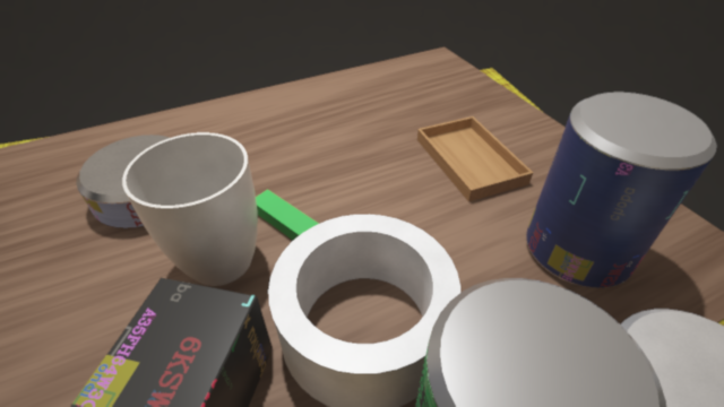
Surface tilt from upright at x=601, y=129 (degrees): 89
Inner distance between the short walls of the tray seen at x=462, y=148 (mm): 91
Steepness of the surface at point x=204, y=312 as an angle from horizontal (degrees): 0
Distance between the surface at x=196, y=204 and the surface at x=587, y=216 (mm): 222
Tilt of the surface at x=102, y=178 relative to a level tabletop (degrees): 0
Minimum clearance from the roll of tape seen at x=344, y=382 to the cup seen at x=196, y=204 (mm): 30
